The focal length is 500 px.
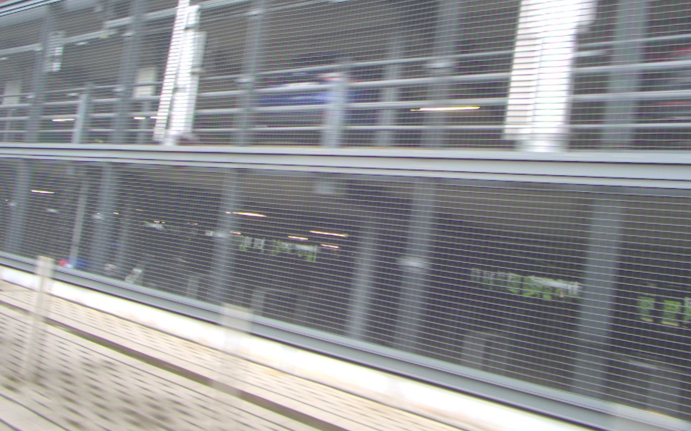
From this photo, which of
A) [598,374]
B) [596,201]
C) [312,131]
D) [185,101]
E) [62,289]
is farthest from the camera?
[598,374]

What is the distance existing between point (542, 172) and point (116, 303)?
559cm

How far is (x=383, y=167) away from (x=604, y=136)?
1924mm

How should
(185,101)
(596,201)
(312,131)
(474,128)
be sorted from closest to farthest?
(596,201)
(474,128)
(312,131)
(185,101)

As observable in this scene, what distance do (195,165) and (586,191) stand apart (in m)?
4.44

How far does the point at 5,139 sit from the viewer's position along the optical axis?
9100 mm

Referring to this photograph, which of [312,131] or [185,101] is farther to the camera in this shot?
[185,101]

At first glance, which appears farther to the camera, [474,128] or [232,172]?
[232,172]

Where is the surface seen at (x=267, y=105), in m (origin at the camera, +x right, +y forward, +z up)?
(-1.03, 6.83, 1.41)

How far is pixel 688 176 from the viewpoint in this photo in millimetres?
3526

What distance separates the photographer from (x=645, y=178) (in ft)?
12.0

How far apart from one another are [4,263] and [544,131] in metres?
8.72

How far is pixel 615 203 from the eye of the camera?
4291mm

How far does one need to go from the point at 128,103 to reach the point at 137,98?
6.9 inches

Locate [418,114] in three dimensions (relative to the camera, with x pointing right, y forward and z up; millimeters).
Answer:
(687, 4764, 914)

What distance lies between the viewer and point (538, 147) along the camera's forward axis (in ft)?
13.5

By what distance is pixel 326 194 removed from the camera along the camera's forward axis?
530cm

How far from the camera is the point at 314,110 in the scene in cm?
578

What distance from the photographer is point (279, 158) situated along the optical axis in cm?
563

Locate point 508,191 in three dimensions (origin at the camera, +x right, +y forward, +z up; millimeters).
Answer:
(1505, 4611, 211)

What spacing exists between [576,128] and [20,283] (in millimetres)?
8390

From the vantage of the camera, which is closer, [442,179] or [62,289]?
[442,179]

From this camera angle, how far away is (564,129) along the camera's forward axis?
4065 millimetres
